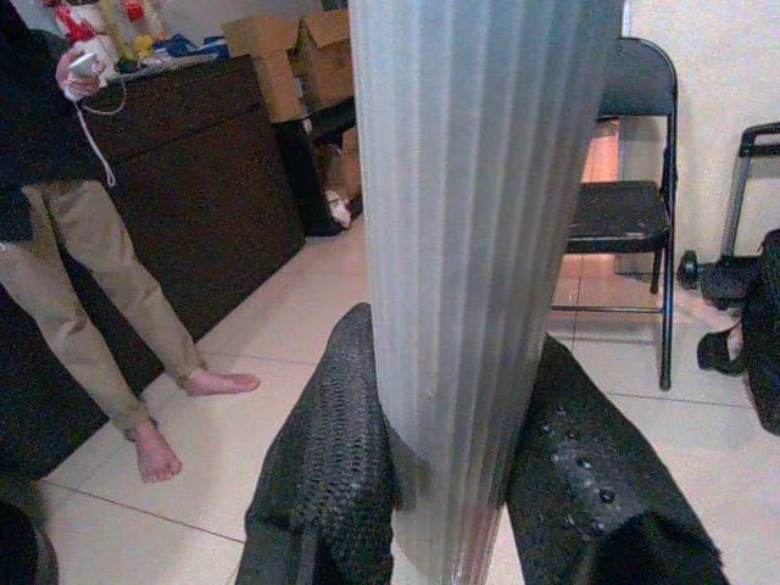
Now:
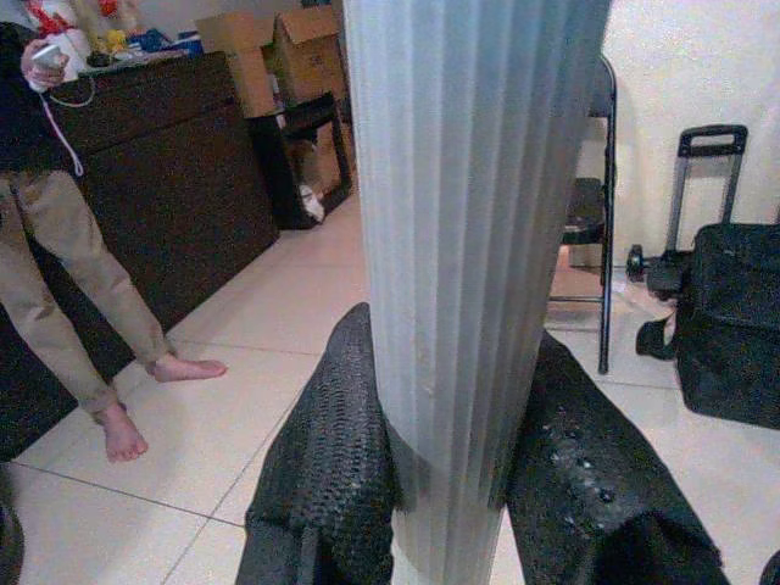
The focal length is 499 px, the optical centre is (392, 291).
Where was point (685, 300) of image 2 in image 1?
[757, 310]
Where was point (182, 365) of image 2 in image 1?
[213, 378]
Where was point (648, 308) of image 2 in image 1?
[707, 319]
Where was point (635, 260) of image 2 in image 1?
[689, 267]
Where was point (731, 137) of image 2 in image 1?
out of view
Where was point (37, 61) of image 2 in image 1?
[73, 70]
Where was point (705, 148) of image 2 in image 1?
[770, 146]
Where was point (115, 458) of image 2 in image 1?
[148, 478]
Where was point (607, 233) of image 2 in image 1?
[670, 240]
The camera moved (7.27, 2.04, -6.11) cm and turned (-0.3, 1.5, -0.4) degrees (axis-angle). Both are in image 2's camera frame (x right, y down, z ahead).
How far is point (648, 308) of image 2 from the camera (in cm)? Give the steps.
In image 1: (707, 319)
Lens distortion: small
Without the rotation = (707, 319) rotated by (0.3, -1.5, 0.4) degrees = (689, 318)
Shift in x = 689 - 648 = 41 px
Pixels from centre = 689 - 392 = 297 px
Depth = (focal length * move right - pixels from centre * move ahead) / shift = (499 * 7.27 - 297 * (-6.11)) / 41 = (3627.73 - (-1814.67)) / 41 = 5442.4 / 41 = 132.7 cm
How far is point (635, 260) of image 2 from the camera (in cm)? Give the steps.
In image 1: (689, 267)
Lens distortion: small
Without the rotation = (689, 267) rotated by (0.3, -1.5, 0.4) degrees = (672, 267)
Shift in x = 672 - 635 = 37 px
Pixels from centre = 672 - 392 = 280 px
Depth = (focal length * move right - pixels from centre * move ahead) / shift = (499 * 7.27 - 280 * (-6.11)) / 37 = (3627.73 - (-1710.8)) / 37 = 5338.53 / 37 = 144.3 cm
